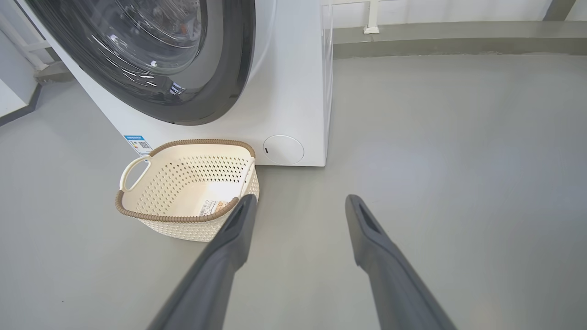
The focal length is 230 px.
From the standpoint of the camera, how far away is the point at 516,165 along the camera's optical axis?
497mm

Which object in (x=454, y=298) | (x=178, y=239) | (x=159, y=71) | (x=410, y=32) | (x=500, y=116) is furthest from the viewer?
(x=410, y=32)

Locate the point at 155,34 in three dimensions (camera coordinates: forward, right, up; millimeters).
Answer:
(436, -272, 255)

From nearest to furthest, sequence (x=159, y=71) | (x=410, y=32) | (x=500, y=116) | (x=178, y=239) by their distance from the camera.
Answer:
(x=159, y=71), (x=178, y=239), (x=500, y=116), (x=410, y=32)

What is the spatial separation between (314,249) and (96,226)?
0.563 meters

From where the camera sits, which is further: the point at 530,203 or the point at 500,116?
the point at 500,116

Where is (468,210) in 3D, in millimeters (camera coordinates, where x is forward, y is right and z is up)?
(445, 355, -96)

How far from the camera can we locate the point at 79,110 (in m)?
1.027

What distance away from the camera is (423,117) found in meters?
0.651

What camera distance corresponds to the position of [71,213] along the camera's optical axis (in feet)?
1.972

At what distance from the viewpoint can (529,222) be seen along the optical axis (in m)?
0.407

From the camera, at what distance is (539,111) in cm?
60.9

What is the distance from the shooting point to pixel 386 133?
0.629 m

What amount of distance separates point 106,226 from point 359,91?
33.21 inches

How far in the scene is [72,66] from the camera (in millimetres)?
460

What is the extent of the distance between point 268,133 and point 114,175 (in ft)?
1.766

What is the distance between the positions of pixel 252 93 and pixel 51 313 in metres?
0.609

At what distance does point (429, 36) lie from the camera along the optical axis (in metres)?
0.797

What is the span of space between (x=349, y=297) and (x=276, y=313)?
12.5cm

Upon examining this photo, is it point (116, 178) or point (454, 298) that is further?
point (116, 178)

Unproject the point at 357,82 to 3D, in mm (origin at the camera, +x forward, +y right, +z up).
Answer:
(814, 236, 293)

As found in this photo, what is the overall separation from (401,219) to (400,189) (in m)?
0.076

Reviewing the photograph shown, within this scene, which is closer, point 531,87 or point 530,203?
point 530,203
